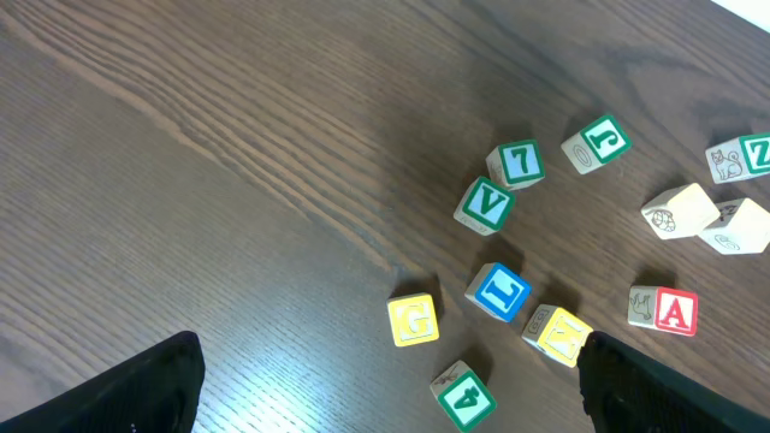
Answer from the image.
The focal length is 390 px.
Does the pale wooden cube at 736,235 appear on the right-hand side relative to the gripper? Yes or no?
Yes.
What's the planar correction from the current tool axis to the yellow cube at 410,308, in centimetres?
1.6 to the right, 9.8 down
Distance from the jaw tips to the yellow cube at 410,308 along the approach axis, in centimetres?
13.8
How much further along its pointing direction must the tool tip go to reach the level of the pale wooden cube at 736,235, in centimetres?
17.6
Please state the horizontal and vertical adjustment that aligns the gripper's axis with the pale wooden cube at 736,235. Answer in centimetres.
25.3 to the right, 6.3 down
